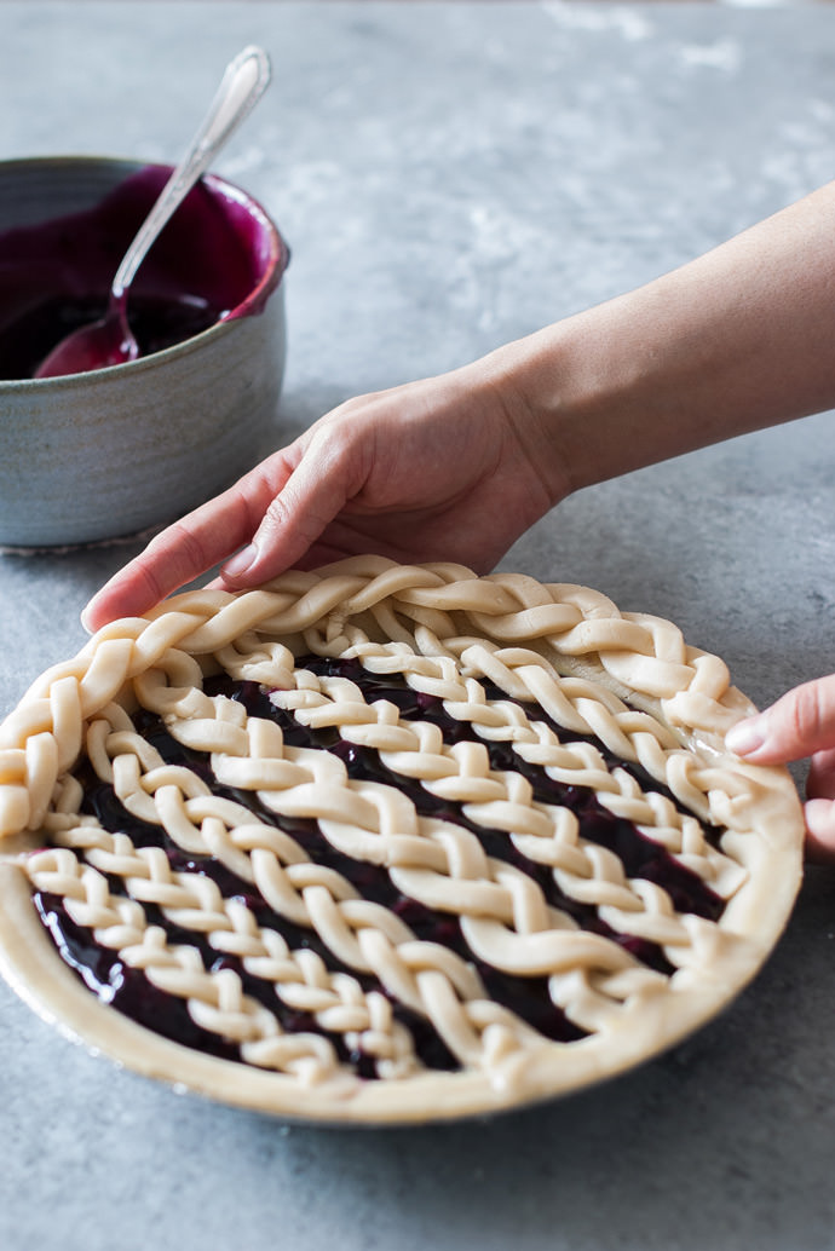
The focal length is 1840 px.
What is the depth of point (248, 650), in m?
0.536
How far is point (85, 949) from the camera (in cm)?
46.4
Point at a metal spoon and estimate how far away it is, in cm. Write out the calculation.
Position in the image: (176, 190)
Edges: (73, 373), (260, 50)
Span in pixels = √((260 − 73)² + (373 − 50)²) = 373 px
Physical span ≈ 13.5 cm
Depth = focal length × physical span / span in pixels = 1840 × 13.5 / 373 = 66.6 cm
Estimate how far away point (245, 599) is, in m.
0.541
